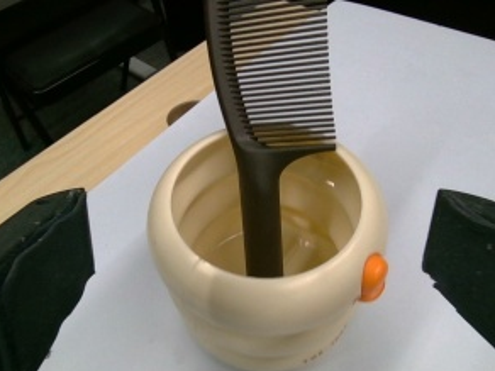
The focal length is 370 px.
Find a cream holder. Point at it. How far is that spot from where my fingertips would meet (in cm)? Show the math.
Where the fingertips would meet: pixel (265, 210), depth ≈ 11.2 cm
Cream holder: pixel (265, 322), depth ≈ 13.4 cm
Ahead = object depth - fingertip depth = 13.4 - 11.2 = 2.2 cm
Right of the fingertips ≈ 0.2 cm
Down from the fingertips ≈ 4.1 cm
Total distance = sqrt(ahead^2 + right^2 + down^2) = sqrt(2.2^2 + 0.2^2 + 4.1^2) = 4.7 cm
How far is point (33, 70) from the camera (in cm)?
80.8
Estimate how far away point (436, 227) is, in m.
0.09
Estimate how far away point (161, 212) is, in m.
0.15
